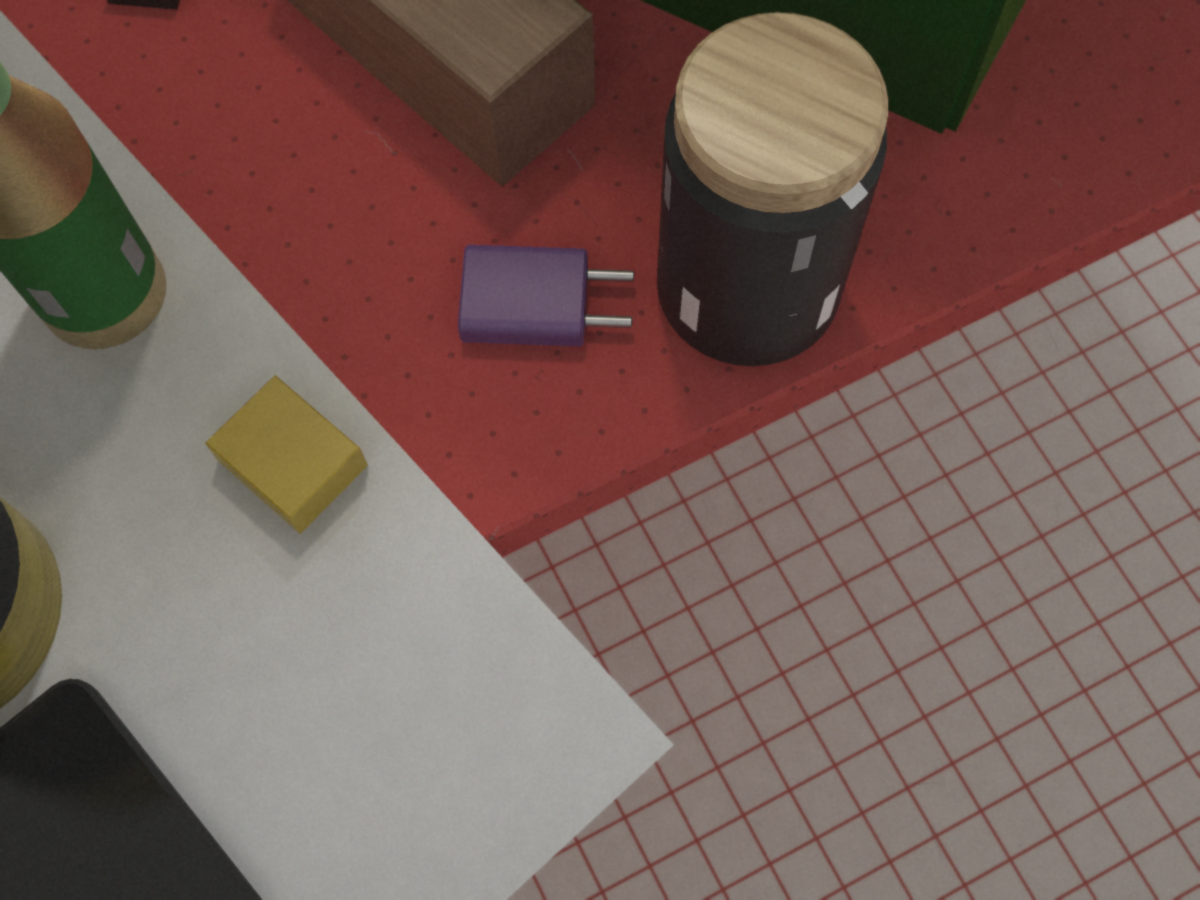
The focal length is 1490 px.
Quick one: depth of the charger at [530, 295]? Roughly is fine. Answer: 55cm.
If you measured from the camera, would the block at [287, 454] or the jar at [767, 185] be closer? Answer: The jar.
So how far away from us is point [226, 449] in this picture? Roughly is fine. Answer: 52cm.
Given point [930, 554] and point [44, 309], return the one farther from the camera. Answer: Point [930, 554].
Determine whether point [171, 18] or point [705, 42] is closer to the camera. Answer: Point [705, 42].
Compute the depth of point [1088, 847] in camera coordinates. Roughly is fine. Answer: 116cm.
The charger at [530, 295] is how far from the jar at [767, 185]? Roughly is fine. Answer: 14cm.
What is the distance between the camera and point [1149, 610]? Roughly is fine. Answer: 123cm.
